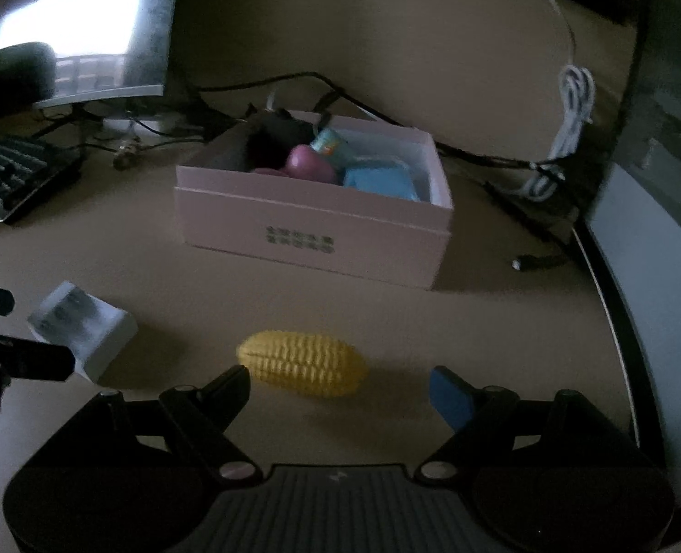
Relative to the camera, the pink box at <315, 227> sits at a depth of 23 cm.
The estimated distance from the pink toy at <308, 163> to the pink box at <315, 227> is 8 cm.
The depth at the yellow toy corn cob at <301, 363> is 14 cm.
The distance between the camera and the pink toy at <308, 163> comes out to 28 cm.
The distance between the camera and the spot at <290, 286> comes out to 23 cm.
The depth at the spot at <328, 528> is 4 cm.
